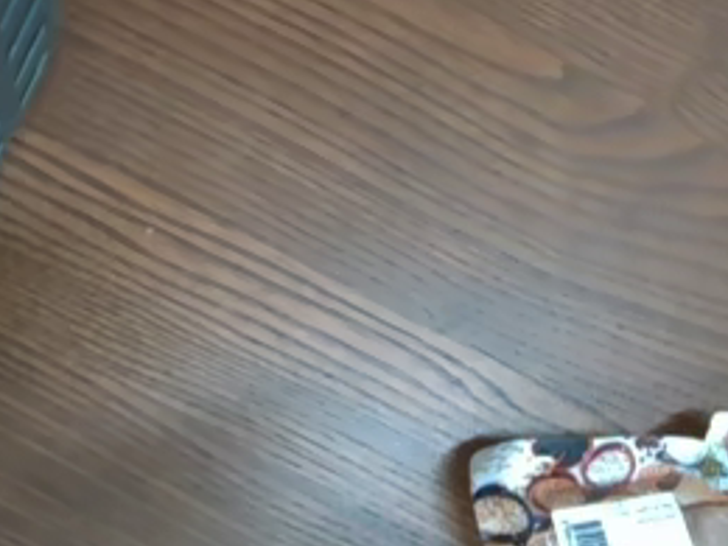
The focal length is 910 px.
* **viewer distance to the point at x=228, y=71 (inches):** 13.8
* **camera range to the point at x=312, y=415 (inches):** 13.2
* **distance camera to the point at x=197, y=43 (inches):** 13.8
